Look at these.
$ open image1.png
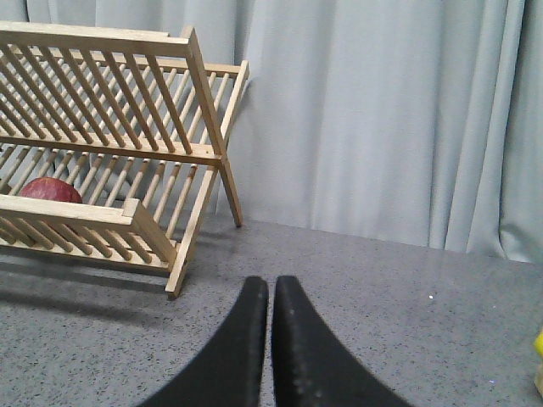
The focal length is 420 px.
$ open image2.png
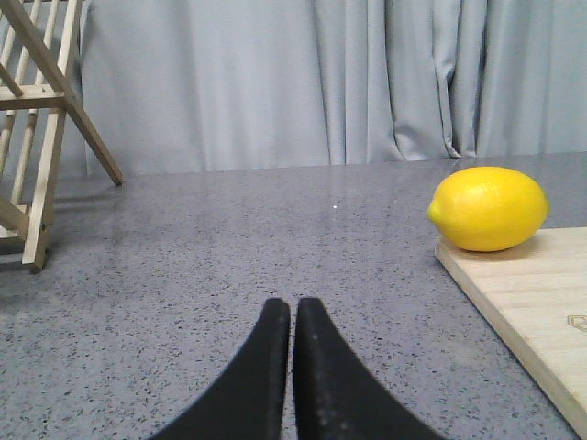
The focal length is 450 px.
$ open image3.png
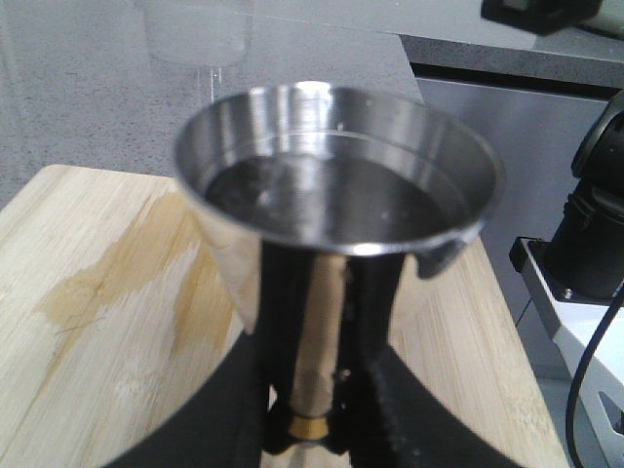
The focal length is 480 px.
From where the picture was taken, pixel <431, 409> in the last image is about 7.3 cm away.
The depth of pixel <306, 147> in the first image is 71.0 cm.
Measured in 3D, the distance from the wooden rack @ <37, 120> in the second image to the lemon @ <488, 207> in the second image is 43.8 cm.
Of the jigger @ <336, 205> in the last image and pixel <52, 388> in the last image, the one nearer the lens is the jigger @ <336, 205> in the last image.
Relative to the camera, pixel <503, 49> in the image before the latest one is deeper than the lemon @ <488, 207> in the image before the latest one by 34.5 cm.
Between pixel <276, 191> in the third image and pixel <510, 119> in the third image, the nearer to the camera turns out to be pixel <276, 191> in the third image.
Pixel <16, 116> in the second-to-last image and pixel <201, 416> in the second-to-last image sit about 50.0 cm from each other.
